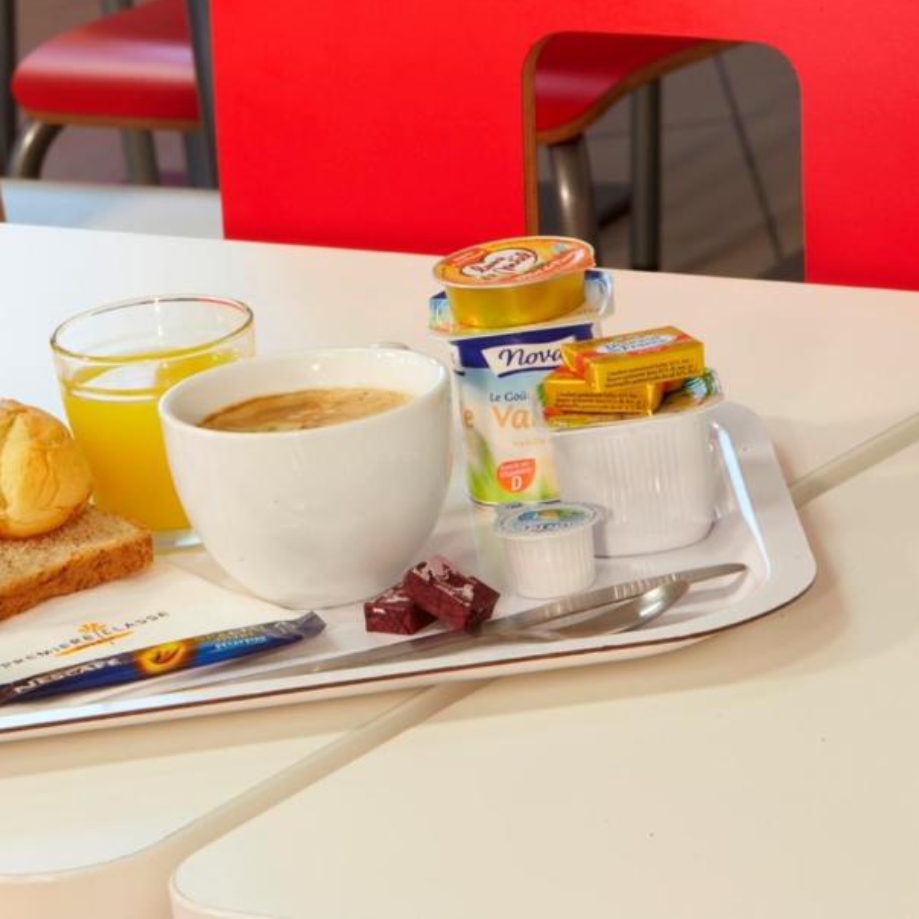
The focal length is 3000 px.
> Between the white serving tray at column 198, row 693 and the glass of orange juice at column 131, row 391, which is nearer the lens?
It looks like the white serving tray is nearer.
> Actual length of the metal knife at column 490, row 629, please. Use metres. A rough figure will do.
Probably 0.20 metres.
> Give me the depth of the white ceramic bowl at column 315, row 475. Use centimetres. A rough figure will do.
The depth is 111 centimetres.
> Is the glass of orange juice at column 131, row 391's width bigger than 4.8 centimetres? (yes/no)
Yes.
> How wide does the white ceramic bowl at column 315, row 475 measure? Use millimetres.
Close to 103 millimetres.
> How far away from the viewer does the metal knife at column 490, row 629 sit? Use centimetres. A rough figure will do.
It's about 109 centimetres away.
